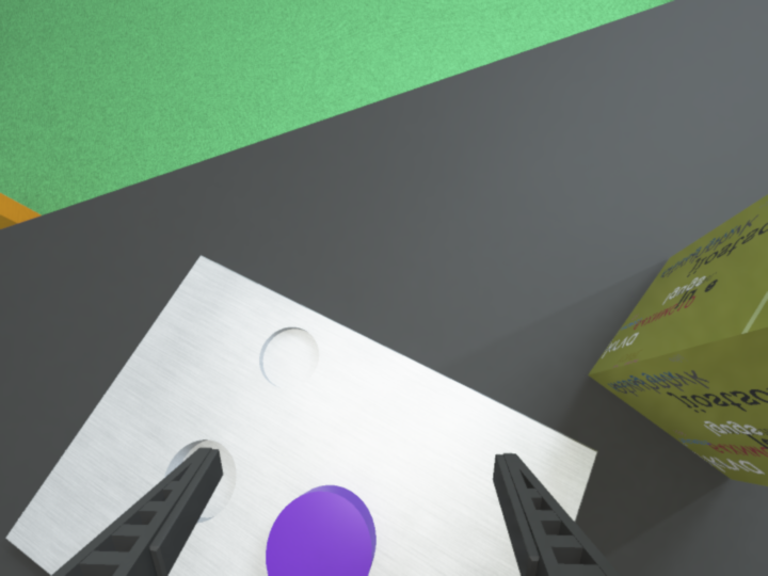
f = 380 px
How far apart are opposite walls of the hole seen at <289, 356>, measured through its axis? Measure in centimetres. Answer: 2.6
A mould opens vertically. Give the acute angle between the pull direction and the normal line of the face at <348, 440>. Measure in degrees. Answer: 0
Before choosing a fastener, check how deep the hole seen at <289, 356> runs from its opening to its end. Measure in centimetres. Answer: 0.5
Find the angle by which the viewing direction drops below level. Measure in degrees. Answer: 70
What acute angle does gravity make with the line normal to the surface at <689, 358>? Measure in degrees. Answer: 90
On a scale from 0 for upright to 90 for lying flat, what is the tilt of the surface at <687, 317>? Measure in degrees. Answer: 0
